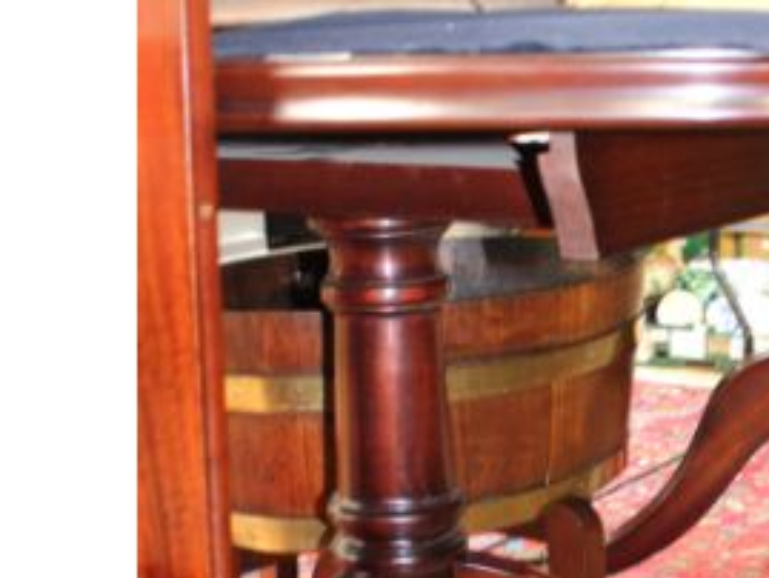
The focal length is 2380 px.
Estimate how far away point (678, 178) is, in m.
2.371
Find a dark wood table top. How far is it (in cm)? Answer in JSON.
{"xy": [538, 92], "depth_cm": 220.0}
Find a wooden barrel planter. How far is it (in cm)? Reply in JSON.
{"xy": [490, 376], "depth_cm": 331.6}
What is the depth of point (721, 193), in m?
2.446
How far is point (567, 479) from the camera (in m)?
3.524
